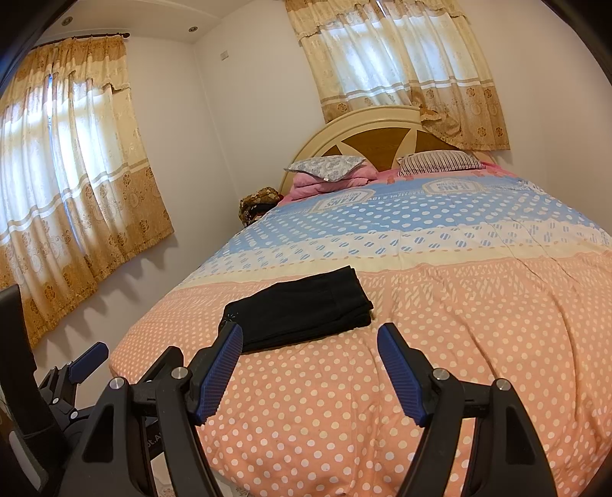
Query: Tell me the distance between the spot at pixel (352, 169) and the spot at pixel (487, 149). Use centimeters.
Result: 115.8
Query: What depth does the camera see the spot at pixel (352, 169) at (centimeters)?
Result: 137.2
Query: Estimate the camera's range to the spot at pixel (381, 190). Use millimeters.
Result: 1172
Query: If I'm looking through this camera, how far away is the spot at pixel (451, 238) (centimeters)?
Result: 52.9
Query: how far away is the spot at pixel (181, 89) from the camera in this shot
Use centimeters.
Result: 148.9
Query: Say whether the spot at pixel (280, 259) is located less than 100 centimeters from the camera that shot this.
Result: Yes.
